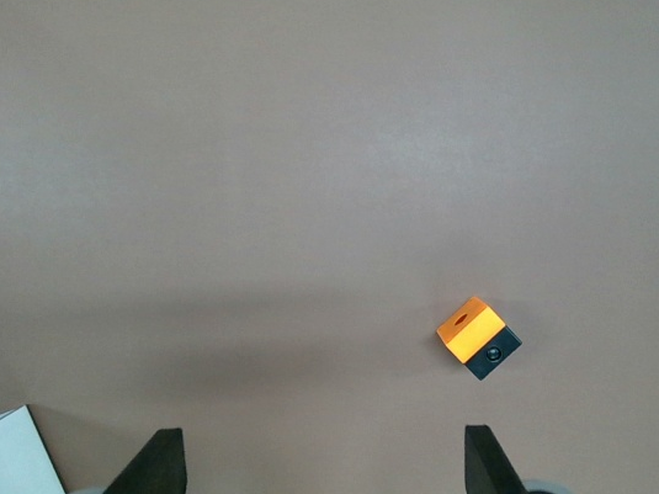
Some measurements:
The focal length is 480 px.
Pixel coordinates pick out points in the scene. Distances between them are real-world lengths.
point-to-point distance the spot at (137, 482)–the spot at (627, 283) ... 0.681 meters.
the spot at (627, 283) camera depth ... 0.626 meters.
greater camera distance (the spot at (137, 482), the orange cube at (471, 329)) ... The orange cube at (471, 329).
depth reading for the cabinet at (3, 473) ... 0.599 meters.
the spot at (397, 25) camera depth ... 0.618 meters.
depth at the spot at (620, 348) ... 0.634 meters.
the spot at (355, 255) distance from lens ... 0.647 meters.
